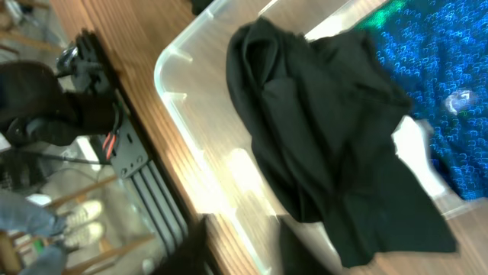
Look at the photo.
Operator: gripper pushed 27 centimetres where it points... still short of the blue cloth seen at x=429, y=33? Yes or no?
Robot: no
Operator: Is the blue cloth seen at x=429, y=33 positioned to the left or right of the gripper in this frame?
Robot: That's right.
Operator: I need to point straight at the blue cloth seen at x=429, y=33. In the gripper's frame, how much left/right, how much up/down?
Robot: It's 16.2 centimetres right and 6.4 centimetres up.
